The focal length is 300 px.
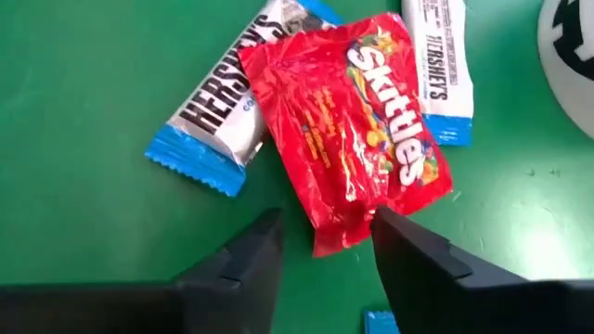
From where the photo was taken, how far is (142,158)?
102mm

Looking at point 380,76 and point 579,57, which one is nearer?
point 380,76

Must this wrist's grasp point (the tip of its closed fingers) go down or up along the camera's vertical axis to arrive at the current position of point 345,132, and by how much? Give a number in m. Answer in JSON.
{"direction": "up", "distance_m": 0.031}

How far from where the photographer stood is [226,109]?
0.342 feet

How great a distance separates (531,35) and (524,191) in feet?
0.298

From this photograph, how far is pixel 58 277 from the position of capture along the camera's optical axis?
0.090m

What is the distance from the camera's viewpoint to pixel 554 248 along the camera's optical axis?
0.144 metres

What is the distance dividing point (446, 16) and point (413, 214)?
9.4 centimetres

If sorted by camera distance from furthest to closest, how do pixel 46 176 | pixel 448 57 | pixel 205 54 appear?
pixel 448 57 → pixel 205 54 → pixel 46 176

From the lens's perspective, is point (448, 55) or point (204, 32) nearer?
point (204, 32)

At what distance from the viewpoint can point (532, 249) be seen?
0.141 meters

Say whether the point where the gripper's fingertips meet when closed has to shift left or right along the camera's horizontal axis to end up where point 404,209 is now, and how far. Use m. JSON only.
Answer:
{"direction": "right", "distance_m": 0.031}

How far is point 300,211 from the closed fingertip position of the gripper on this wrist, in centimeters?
1.3

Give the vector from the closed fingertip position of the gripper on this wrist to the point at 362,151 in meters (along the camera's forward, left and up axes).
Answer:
(0.000, -0.011, 0.024)

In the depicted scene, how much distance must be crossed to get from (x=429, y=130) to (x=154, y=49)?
4.39 inches

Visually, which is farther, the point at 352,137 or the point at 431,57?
the point at 431,57

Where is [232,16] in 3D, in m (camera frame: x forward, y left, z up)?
(0.120, 0.028, 0.060)

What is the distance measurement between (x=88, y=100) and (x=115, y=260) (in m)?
0.054

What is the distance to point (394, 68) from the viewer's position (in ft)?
0.390

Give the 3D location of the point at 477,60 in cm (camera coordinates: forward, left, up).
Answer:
(15.3, -8.9, 5.4)

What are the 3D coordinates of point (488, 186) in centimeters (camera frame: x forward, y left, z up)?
(14.0, -8.6, -0.9)

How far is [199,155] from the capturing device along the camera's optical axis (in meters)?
0.101

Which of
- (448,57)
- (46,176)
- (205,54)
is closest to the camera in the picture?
(46,176)

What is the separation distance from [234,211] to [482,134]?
12.1cm

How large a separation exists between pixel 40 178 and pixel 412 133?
0.128 m

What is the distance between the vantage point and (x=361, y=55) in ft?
0.377

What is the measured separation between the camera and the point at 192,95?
10.5 cm
